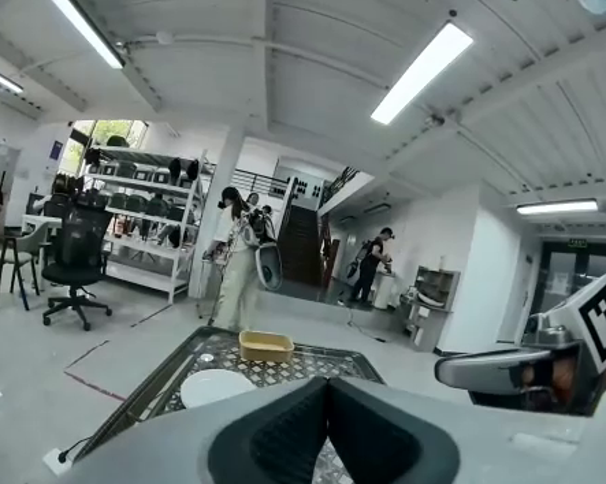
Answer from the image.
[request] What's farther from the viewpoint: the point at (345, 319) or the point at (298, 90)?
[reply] The point at (345, 319).
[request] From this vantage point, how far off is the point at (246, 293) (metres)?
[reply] 2.10 meters.
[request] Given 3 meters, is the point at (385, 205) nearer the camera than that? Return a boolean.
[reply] False
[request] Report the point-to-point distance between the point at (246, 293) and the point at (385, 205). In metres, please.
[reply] 3.84 meters.
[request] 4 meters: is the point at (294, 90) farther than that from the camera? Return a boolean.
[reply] False
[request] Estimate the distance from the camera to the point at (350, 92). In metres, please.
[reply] 2.14 meters.
